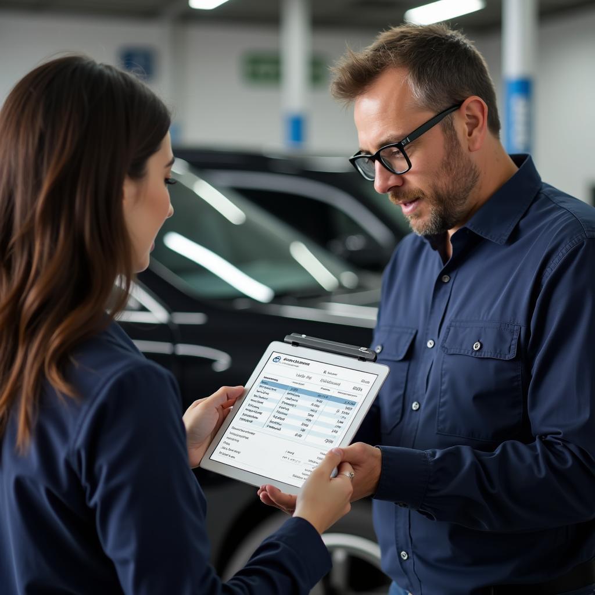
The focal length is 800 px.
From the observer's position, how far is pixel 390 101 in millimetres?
1708

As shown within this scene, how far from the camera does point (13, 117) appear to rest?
109 centimetres

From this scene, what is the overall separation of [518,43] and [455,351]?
7507 mm

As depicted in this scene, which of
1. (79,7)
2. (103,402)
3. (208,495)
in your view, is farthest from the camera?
(79,7)

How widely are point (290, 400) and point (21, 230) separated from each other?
677 mm

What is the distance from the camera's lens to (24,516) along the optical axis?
3.43ft

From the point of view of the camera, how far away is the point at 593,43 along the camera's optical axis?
13.5 m

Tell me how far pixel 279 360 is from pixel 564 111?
13883 millimetres

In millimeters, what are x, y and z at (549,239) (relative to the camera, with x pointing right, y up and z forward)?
(474, 110, 1511)

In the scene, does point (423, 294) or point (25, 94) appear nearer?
point (25, 94)

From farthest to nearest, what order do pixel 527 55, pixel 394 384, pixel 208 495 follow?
pixel 527 55 → pixel 208 495 → pixel 394 384

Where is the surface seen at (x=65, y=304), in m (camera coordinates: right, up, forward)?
(-0.30, -0.01, 1.05)

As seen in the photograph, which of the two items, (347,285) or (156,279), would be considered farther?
(347,285)

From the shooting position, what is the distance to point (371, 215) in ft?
17.2

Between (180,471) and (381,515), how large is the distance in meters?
0.83

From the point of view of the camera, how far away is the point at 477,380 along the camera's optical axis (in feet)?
5.06

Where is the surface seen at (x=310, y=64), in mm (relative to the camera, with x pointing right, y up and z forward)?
(250, 4452, 15359)

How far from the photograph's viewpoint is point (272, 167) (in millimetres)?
4164

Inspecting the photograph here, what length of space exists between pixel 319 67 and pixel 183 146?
1225cm

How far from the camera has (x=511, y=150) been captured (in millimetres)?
8312

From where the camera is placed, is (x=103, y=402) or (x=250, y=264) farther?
(x=250, y=264)

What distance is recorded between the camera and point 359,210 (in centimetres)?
522

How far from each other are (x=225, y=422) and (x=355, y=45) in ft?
3.37
